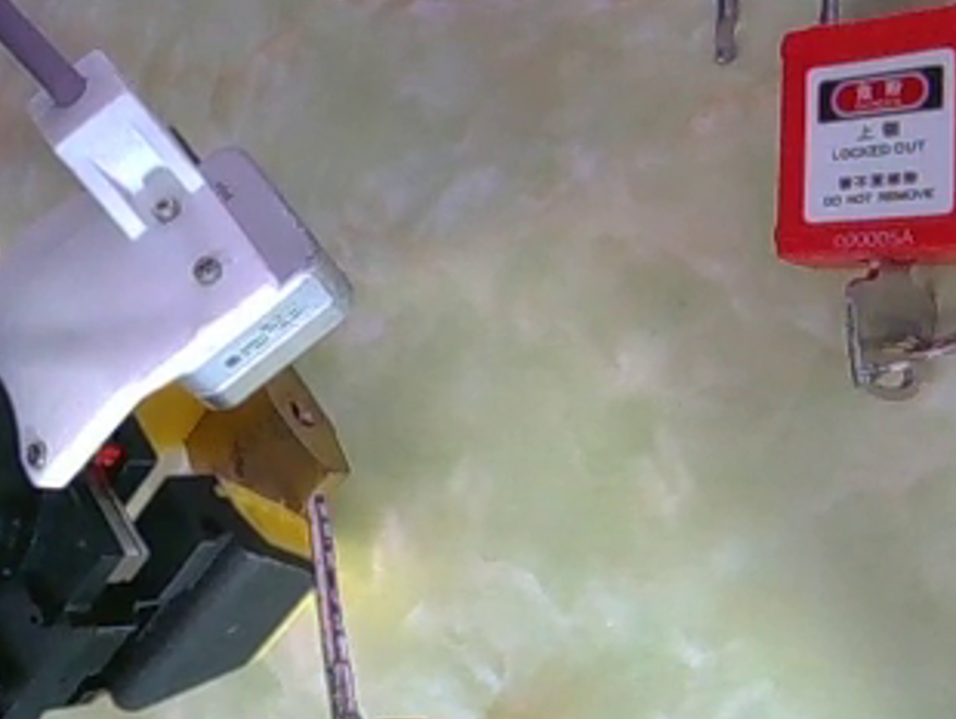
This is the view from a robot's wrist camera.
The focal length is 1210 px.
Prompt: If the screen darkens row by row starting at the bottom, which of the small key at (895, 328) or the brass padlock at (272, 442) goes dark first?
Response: the brass padlock

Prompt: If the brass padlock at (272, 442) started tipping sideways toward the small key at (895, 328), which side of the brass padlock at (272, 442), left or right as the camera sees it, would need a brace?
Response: right

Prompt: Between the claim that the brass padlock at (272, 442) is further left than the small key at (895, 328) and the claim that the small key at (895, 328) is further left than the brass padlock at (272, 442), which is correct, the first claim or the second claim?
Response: the first claim

